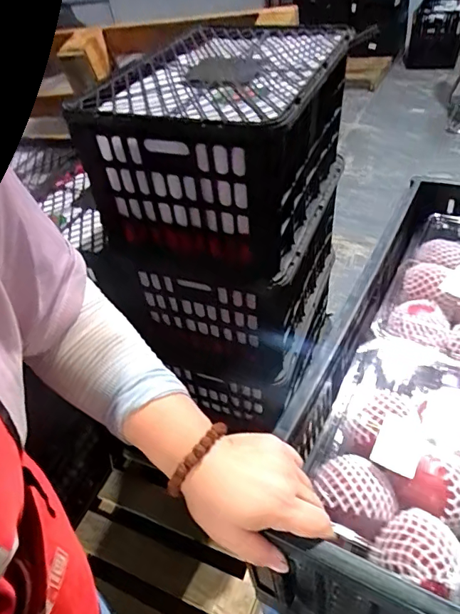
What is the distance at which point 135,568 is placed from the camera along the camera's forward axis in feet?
3.979

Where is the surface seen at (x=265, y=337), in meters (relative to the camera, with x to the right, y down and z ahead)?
(0.065, 0.057, 0.843)

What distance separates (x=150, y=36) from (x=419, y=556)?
3.525 ft

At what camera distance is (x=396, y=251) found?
25.49 inches

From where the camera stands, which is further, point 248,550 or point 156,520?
point 156,520

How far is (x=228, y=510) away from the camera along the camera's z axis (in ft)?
1.134

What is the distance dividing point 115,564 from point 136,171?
1.052 m

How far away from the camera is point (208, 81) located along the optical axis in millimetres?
731

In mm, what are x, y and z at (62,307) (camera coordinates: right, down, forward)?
(-142, 0, 386)

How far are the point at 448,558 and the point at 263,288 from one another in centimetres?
45.9

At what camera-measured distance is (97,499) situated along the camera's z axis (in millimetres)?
1342

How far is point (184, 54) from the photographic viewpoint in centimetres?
81.6

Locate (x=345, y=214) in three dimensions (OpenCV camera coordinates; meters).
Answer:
(0.554, -0.448, 2.206)

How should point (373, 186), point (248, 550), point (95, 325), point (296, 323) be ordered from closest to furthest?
point (248, 550) < point (95, 325) < point (296, 323) < point (373, 186)

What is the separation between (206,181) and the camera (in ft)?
2.147

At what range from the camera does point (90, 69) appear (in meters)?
1.076

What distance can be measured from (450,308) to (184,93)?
1.633ft

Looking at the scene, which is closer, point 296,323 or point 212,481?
point 212,481

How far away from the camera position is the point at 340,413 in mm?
511

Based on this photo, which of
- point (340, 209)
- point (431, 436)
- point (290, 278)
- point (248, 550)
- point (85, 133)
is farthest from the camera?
point (340, 209)

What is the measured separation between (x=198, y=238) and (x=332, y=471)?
0.429 m

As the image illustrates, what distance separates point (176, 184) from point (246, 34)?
401 mm

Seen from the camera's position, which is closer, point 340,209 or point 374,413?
point 374,413
